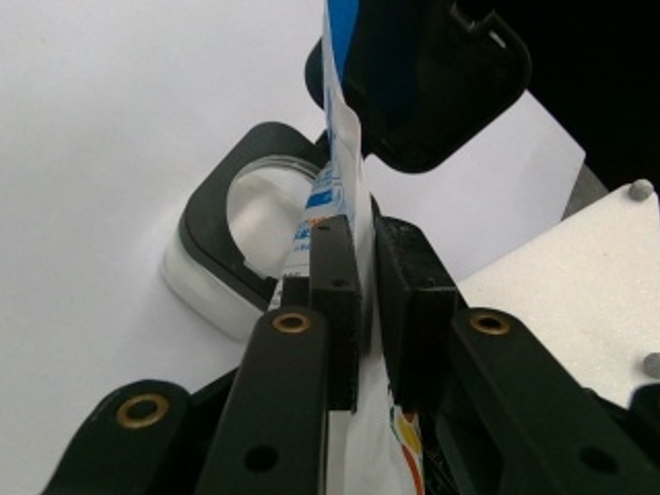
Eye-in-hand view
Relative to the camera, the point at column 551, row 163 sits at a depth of 421 mm.
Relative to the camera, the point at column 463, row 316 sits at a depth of 77 mm.
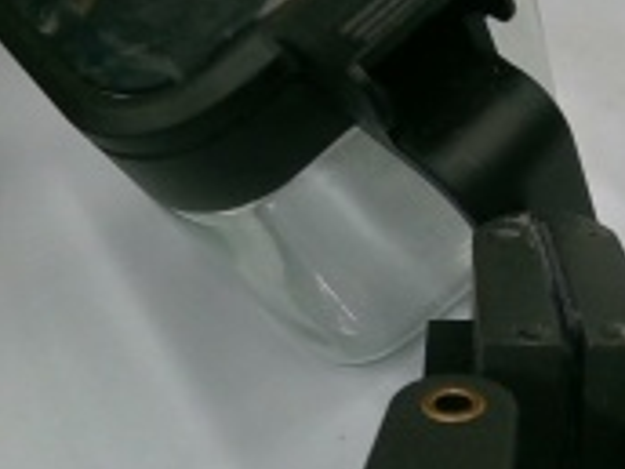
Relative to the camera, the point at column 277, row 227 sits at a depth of 126 mm.
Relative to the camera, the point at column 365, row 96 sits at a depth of 93 mm.
